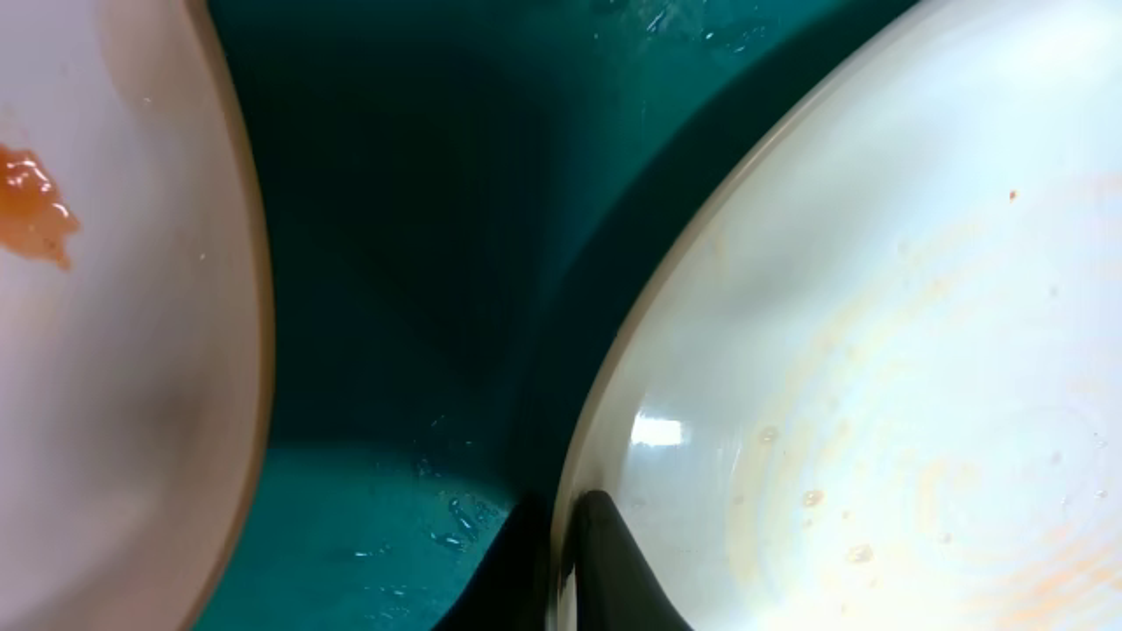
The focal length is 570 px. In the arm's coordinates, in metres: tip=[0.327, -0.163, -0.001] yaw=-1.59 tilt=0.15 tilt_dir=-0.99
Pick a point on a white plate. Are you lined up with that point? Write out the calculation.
White plate: pixel (863, 361)
Spot straight below the gripper: (555, 501)
Error right in the picture ≈ 0.051 m
Error up in the picture ≈ 0.025 m
Picture right, in the arm's axes = (cos(yaw), sin(yaw)) = (cos(-1.59), sin(-1.59)) = (-0.019, -1.000)
Picture up, in the arm's axes = (-sin(yaw), cos(yaw)) = (1.000, -0.019)
Move = error right * picture right + error up * picture up = 0.051 * (-0.019, -1.000) + 0.025 * (1.000, -0.019) = (0.024, -0.051) m
New position = tip + move = (0.327, -0.163) + (0.024, -0.051) = (0.351, -0.214) m
Length of the move = sqrt(0.024^2 + (-0.051)^2) = 0.056 m
Lined up (within 0.02 m)? 0.056 >= 0.02, so no
